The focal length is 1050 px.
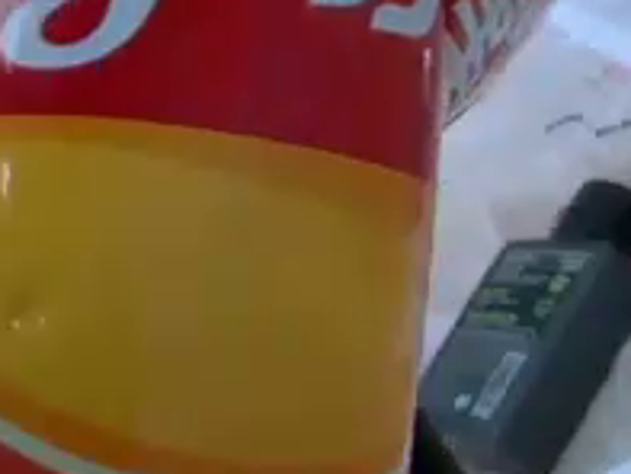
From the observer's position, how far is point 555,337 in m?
0.466

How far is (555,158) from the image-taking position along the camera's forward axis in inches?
22.49

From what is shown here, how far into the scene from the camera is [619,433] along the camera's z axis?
0.457 meters

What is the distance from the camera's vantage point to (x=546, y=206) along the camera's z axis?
1.884ft

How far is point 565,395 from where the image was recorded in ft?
1.533

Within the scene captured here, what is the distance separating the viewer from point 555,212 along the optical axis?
570 mm

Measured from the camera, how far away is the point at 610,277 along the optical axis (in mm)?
479
